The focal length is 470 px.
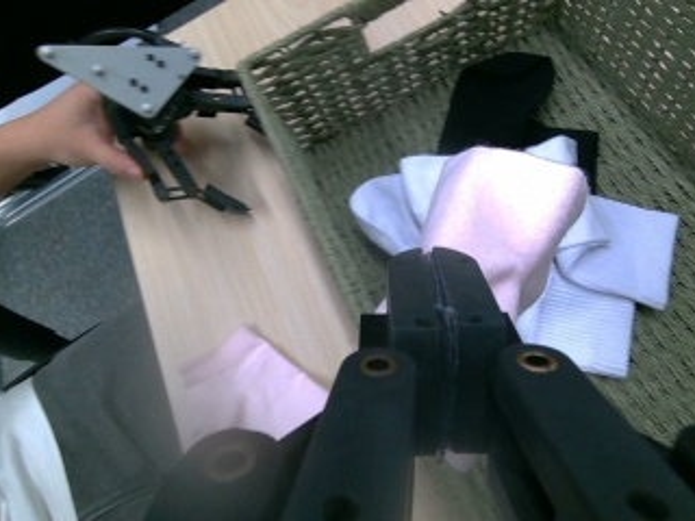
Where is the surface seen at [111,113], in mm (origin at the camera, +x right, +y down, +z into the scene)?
(-175, -110, 366)

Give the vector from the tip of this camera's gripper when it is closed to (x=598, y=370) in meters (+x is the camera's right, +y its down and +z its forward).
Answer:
(0.139, 0.062, 0.172)

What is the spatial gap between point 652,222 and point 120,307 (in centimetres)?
123.3

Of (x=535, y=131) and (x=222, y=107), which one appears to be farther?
(x=222, y=107)

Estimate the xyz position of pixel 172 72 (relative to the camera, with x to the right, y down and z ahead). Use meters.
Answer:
(-0.119, -0.129, 0.332)

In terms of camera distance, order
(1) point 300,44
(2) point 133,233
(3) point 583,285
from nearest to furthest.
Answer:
(3) point 583,285, (1) point 300,44, (2) point 133,233

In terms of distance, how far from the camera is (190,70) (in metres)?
0.34

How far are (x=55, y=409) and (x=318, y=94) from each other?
39.1 cm

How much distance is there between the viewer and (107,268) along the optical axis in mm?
1298

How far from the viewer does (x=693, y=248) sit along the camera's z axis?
0.976 feet

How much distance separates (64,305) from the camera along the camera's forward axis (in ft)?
4.29

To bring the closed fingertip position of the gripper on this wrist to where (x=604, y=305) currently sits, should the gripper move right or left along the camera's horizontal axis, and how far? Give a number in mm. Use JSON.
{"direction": "right", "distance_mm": 149}

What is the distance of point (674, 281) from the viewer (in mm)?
296

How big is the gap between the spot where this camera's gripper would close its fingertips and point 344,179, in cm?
29.3

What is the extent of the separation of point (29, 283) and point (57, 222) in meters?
0.18

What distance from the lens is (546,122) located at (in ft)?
1.18

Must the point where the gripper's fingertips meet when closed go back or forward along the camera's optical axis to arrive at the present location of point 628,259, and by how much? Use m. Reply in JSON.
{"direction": "forward", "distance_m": 0.184}

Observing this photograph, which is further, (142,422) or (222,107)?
(142,422)

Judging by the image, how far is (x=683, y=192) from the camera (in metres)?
0.31

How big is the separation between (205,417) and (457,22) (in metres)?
0.36

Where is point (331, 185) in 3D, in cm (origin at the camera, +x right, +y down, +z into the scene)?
(-1.3, -6.2, 39.5)

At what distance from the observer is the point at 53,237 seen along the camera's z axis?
4.567ft

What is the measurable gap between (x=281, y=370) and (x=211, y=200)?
0.15 m

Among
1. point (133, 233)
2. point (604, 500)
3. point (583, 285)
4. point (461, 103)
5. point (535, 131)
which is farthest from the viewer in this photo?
point (133, 233)

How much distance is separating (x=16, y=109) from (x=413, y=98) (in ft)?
4.97

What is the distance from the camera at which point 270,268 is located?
15.47 inches

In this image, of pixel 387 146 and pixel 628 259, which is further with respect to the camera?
pixel 387 146
